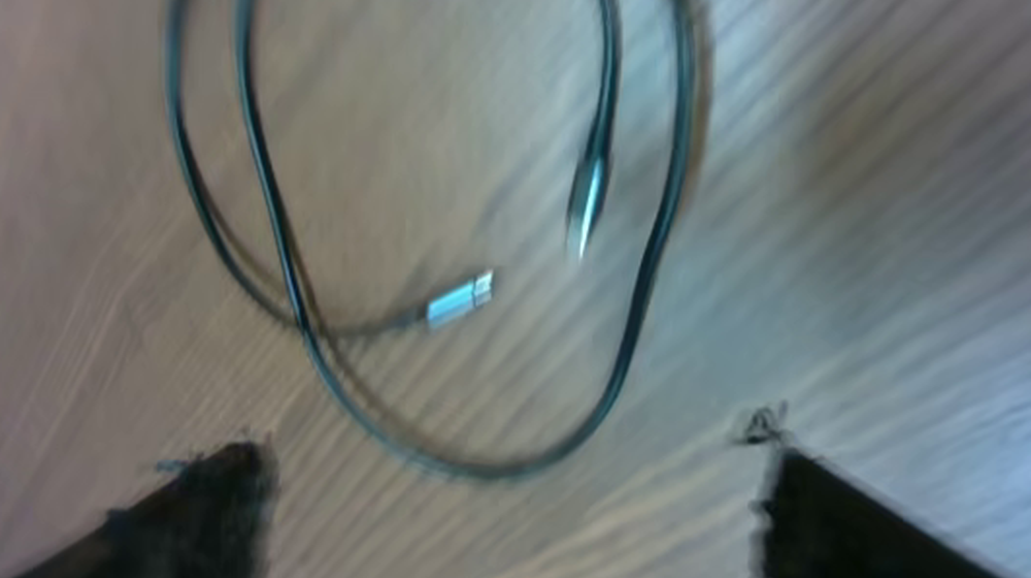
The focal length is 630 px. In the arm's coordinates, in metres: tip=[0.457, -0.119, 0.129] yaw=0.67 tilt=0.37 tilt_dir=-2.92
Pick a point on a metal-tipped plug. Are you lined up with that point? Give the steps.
Metal-tipped plug: pixel (589, 194)
Going straight down, the gripper lands at: (653, 251)
Error right in the picture ~ -0.023 m
Error up in the picture ~ 0.017 m
Picture right, in the arm's axes = (cos(yaw), sin(yaw)) = (cos(0.67), sin(0.67)) = (0.784, 0.621)
Picture up, in the arm's axes = (-sin(yaw), cos(yaw)) = (-0.621, 0.784)
Move = error right * picture right + error up * picture up = -0.023 * (0.784, 0.621) + 0.017 * (-0.621, 0.784) = (-0.029, -0.001) m
Target = tip + move = (0.457, -0.119) + (-0.029, -0.001) = (0.428, -0.120) m
Length of the move = sqrt((-0.029)**2 + (-0.001)**2) = 0.029 m
Lined up (within 0.02 m)? 0.029 >= 0.02, so no
